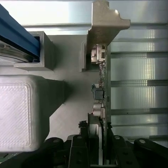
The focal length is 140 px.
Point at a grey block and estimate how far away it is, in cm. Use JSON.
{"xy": [3, 109], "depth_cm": 4.9}
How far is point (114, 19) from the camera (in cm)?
6.7
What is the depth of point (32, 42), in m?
0.130
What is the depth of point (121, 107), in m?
0.196
